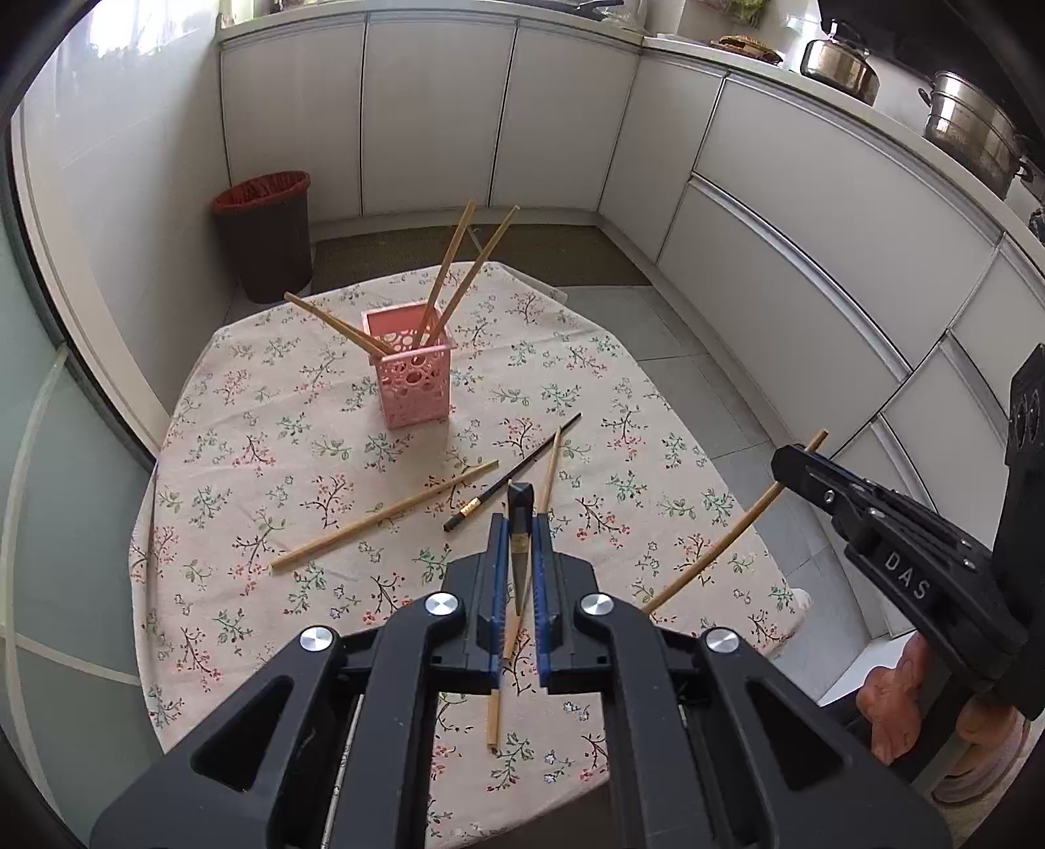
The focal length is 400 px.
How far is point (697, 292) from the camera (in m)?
0.958
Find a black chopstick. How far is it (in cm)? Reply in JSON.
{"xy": [477, 502], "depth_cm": 36.1}
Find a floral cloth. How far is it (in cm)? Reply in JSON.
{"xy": [277, 452], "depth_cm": 36.1}
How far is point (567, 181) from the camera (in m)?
1.163
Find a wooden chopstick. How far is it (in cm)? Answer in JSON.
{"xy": [397, 508], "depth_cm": 34.6}
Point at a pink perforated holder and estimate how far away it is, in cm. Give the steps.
Position in the image: (411, 379)
Endpoints: (376, 370), (450, 354)
Size in pixels = √((450 - 376)² + (370 - 354)²) = 76 px
Real size ≈ 6.8 cm
Distance from the camera = focal length × real size / size in pixels = 400 × 6.8 / 76 = 35.8 cm
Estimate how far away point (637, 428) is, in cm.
45.3
